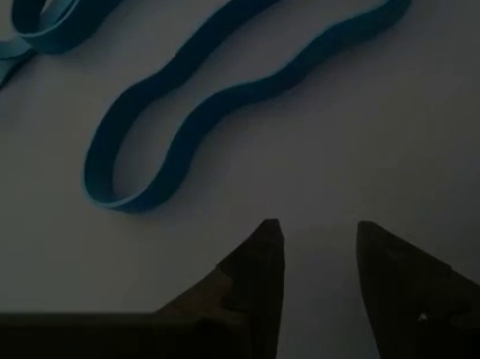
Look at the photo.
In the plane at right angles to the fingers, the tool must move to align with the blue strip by 12.3 cm left and 6.1 cm up.
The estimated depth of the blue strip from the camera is 17.6 cm.
